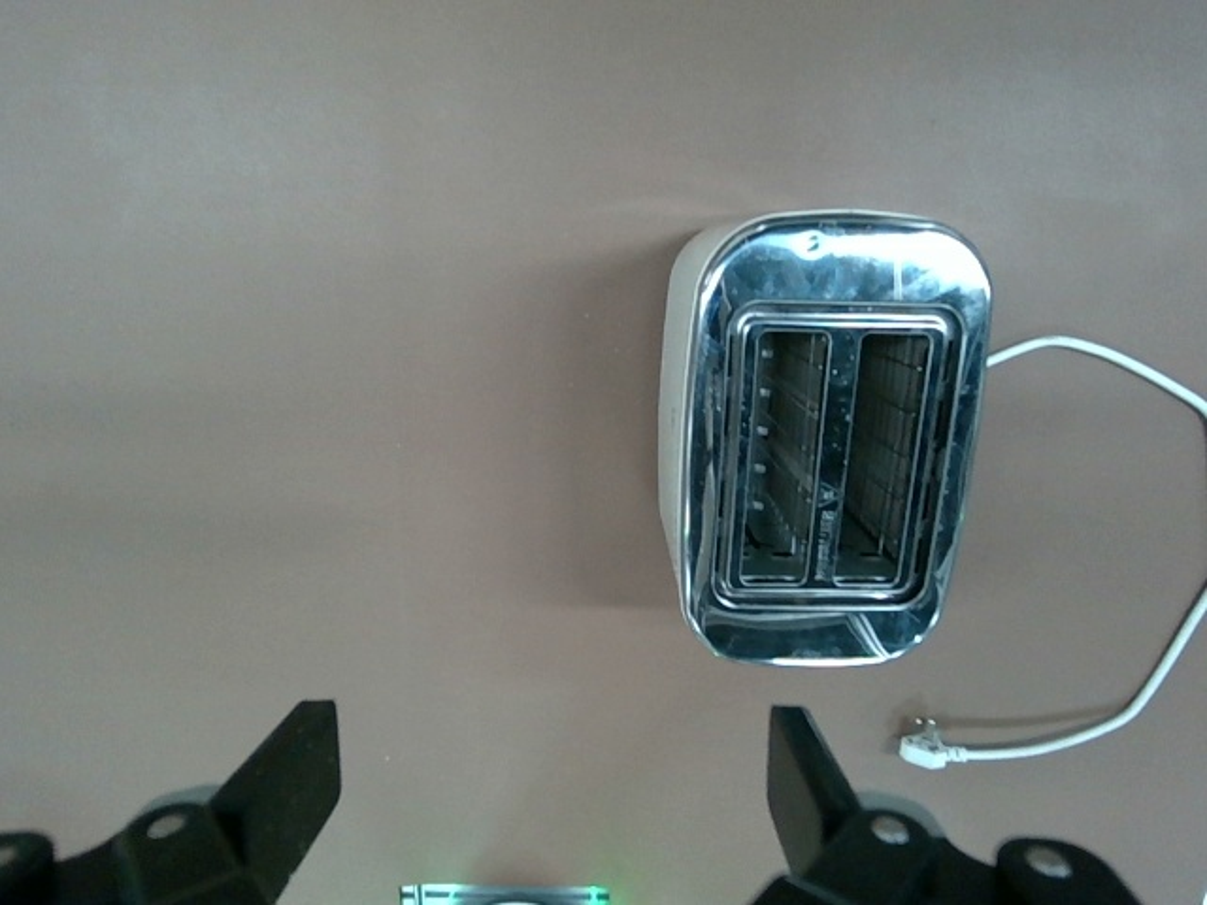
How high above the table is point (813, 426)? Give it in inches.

6.7

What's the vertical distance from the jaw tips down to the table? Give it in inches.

15.8

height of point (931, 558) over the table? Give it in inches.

6.9

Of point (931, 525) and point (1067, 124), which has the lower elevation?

point (1067, 124)

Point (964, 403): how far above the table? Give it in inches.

7.1

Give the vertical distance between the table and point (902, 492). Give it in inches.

6.5

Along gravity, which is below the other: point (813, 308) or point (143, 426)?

point (143, 426)

